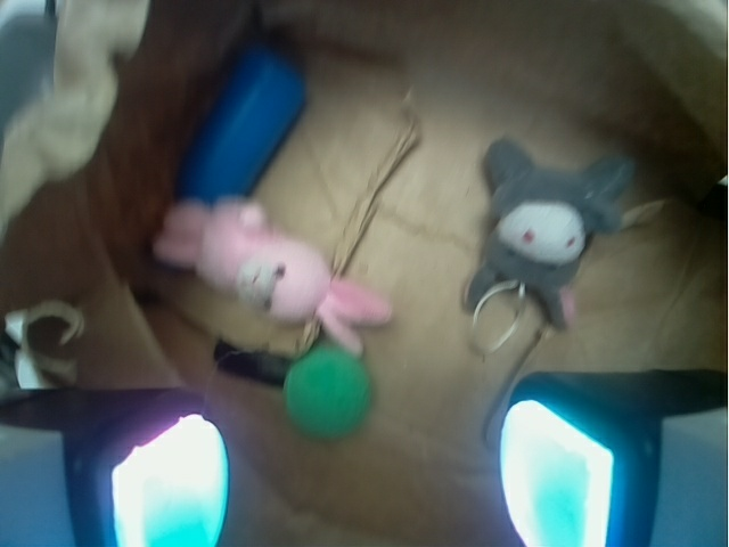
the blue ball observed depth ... can't see any blue ball
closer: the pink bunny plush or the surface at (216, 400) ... the pink bunny plush
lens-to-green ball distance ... 7 inches
